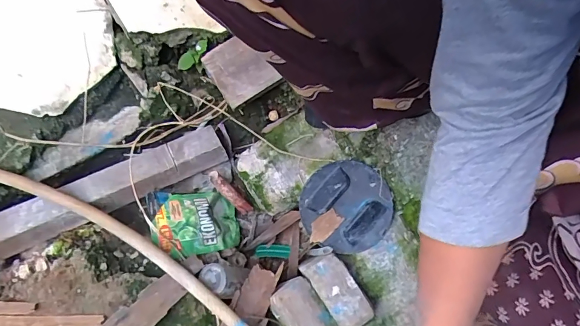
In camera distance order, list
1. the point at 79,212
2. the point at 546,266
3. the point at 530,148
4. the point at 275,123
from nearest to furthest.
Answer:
1. the point at 530,148
2. the point at 546,266
3. the point at 79,212
4. the point at 275,123

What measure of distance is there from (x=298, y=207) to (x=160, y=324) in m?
0.261

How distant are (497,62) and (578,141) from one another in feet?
0.462

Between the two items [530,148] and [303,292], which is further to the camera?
[303,292]

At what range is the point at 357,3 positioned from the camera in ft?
0.813

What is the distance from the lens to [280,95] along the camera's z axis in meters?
0.632

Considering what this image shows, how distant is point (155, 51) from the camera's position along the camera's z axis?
583mm

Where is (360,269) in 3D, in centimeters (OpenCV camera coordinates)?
(10.6, 16.1, 61.2)

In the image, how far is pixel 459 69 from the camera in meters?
0.288

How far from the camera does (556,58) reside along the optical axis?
27.0 cm

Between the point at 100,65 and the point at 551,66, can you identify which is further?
the point at 100,65

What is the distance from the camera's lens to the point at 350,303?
0.568m

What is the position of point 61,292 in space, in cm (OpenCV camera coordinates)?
(-29.8, 16.9, 51.2)

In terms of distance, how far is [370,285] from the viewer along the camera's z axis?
608 millimetres

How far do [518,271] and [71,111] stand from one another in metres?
0.617

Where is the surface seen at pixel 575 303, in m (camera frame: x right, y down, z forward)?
(0.247, 0.122, 0.356)

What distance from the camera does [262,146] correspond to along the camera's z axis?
62.1 centimetres

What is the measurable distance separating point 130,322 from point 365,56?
0.438 metres

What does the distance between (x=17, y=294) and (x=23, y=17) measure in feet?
1.331

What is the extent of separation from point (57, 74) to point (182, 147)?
0.686 feet

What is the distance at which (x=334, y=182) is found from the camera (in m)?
0.615

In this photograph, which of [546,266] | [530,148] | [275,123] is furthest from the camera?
[275,123]

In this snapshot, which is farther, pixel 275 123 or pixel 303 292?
pixel 275 123
